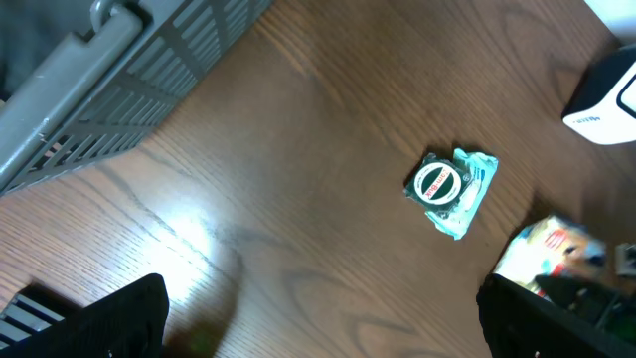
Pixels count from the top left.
Is 0.15 meters more than the distance from the fingertips to the teal packet? Reply YES or NO. NO
